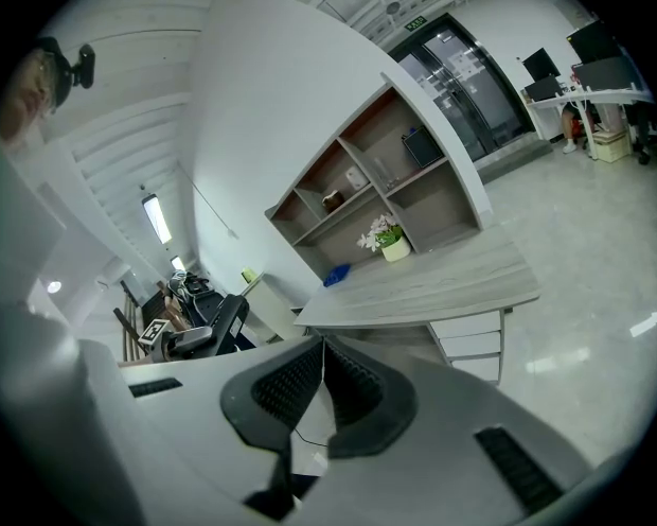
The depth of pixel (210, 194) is 146cm.
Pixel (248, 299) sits 141cm from the camera.
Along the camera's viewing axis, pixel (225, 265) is 263cm out.
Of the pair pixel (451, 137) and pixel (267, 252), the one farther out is pixel (267, 252).
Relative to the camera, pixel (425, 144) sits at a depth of 40cm.
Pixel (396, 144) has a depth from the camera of 50cm.
